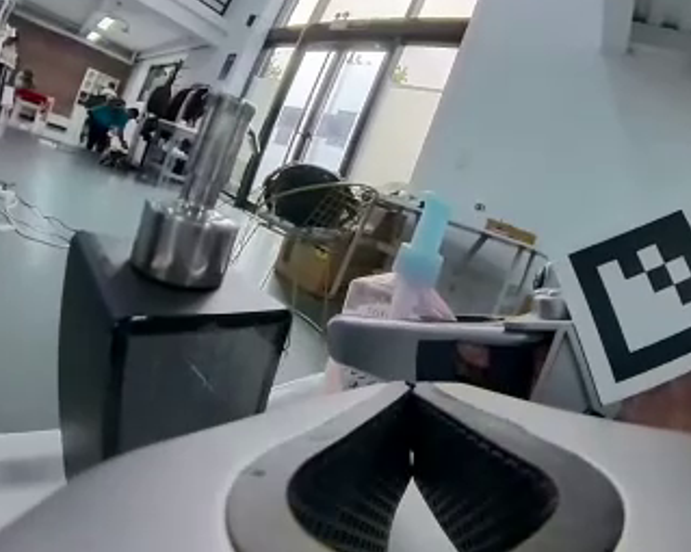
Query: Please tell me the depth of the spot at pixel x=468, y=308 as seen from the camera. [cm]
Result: 206.5
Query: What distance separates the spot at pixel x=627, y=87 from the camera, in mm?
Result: 1450
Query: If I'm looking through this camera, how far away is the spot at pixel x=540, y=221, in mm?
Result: 1895
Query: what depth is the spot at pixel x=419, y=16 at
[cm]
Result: 277.0
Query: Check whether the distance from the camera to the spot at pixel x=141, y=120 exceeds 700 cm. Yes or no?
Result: no
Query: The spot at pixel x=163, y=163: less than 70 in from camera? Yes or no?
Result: no
